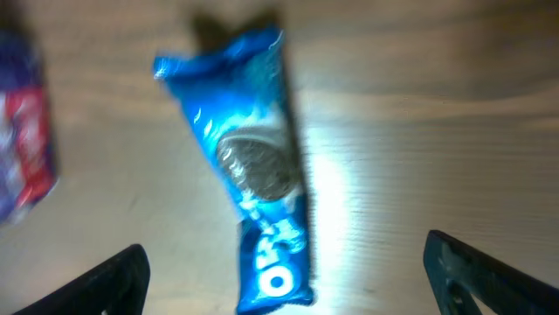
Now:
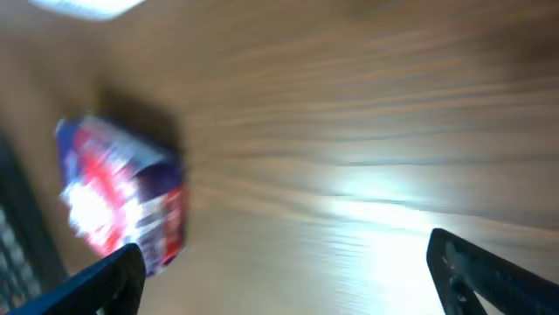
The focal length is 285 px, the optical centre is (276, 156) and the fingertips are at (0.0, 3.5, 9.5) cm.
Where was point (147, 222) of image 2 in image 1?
out of view
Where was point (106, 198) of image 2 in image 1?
out of view
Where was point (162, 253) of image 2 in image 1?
[19, 187]
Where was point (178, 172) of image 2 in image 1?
[30, 67]
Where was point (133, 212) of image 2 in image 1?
out of view
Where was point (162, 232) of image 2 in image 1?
[13, 157]
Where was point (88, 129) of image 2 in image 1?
out of view
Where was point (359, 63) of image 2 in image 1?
out of view
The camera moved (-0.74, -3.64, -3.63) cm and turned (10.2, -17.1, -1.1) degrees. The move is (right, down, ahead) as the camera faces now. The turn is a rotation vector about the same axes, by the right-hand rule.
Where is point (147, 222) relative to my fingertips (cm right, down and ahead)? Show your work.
Same point in image 1: out of view, so can't triangulate
Depth by eye ~ 23.9 cm
Right of the camera ~ -11.0 cm
Down from the camera ~ 5.6 cm
Offset = (right, down, depth) - fingertips = (-11.0, 5.6, 23.9) - (0.0, 3.5, 9.5) = (-11.0, 2.1, 14.4) cm
If I closed now, would that point be between the fingertips? no
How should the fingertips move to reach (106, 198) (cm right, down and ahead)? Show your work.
Same point in image 1: out of view, so can't triangulate
Depth by eye ~ 23.9 cm
Right of the camera = (x - centre x) * depth / focal length = (106 - 276) * 23.9 / 285 = -14.3 cm
Down from the camera = (y - centre y) * depth / focal length = (198 - 156) * 23.9 / 285 = 3.5 cm
Offset = (right, down, depth) - fingertips = (-14.3, 3.5, 23.9) - (0.0, 3.5, 9.5) = (-14.3, 0.0, 14.4) cm
If I closed now, would that point be between the fingertips? no
